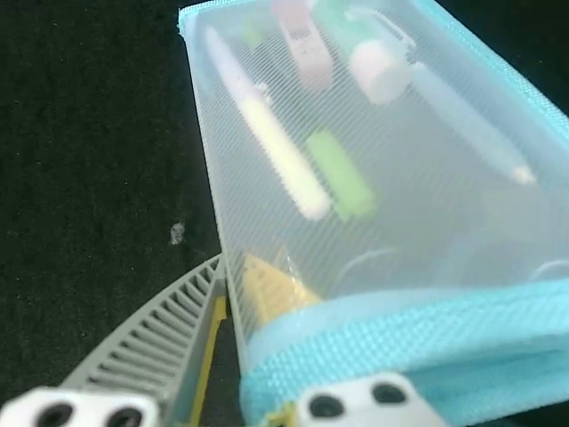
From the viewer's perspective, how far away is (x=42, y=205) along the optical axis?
0.223 m

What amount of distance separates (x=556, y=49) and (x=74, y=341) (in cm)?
30.7

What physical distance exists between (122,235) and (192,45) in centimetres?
10.9

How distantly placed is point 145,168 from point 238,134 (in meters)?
0.067

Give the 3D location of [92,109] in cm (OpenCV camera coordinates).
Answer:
(-10.1, -5.4, 22.3)

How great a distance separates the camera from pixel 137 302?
0.218m

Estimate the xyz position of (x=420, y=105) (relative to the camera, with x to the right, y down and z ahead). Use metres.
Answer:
(0.067, -0.047, 0.185)

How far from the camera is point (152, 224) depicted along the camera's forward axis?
0.220 meters

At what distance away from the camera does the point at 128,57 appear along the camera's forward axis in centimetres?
22.4

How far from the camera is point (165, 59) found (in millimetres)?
223

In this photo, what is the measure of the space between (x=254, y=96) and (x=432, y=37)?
0.301ft

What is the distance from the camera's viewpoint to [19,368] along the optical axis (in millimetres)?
221

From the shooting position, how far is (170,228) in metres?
0.219

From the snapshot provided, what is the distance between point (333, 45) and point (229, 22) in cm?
5.4

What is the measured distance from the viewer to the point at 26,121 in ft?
0.736

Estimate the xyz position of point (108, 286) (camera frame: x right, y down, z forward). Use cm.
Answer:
(-9.0, 4.2, 22.0)

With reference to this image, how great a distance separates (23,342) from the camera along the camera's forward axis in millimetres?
221

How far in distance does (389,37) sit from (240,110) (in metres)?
0.083
